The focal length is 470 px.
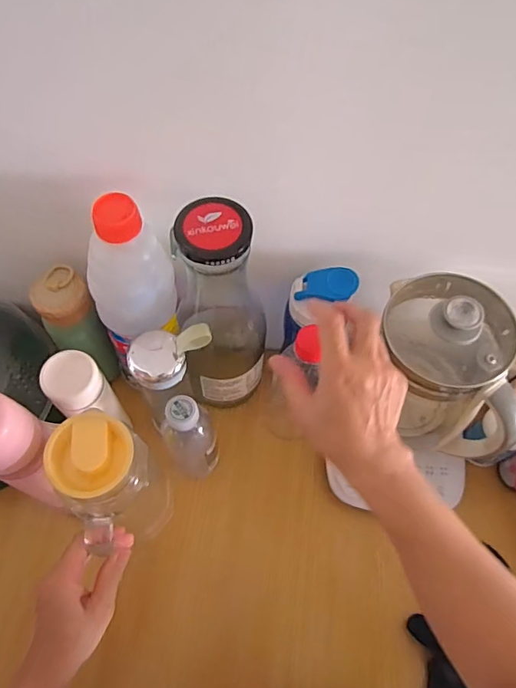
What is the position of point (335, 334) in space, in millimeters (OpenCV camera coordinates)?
(56, -3, 356)

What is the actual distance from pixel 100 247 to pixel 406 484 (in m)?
0.326

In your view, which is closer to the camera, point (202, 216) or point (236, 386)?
point (202, 216)

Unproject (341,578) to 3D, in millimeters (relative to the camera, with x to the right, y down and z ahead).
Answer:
(98, 280, 525)

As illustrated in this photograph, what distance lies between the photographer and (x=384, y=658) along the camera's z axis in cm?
47.8

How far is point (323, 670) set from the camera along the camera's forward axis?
1.553 ft

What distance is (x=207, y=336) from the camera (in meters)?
0.464

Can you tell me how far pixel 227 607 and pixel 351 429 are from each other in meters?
0.313

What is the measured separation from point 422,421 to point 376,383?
0.260m

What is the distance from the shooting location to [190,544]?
539 millimetres

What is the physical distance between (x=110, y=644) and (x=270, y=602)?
0.191m

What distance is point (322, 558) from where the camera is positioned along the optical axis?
0.537m

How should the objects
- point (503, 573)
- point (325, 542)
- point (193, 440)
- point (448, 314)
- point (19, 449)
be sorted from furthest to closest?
point (325, 542)
point (193, 440)
point (448, 314)
point (19, 449)
point (503, 573)

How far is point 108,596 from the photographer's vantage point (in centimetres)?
37.1

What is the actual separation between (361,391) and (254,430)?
0.291m

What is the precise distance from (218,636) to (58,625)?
0.216 meters

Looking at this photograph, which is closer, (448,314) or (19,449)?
(19,449)

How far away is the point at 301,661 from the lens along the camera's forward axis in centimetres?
48.0

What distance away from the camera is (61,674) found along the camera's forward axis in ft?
1.122

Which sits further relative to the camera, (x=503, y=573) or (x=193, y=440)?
(x=193, y=440)

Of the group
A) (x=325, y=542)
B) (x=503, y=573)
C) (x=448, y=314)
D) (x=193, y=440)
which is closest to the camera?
(x=503, y=573)

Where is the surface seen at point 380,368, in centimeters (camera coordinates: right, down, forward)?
(9.0, 2.2, 35.8)

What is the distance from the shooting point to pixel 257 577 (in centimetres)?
52.8
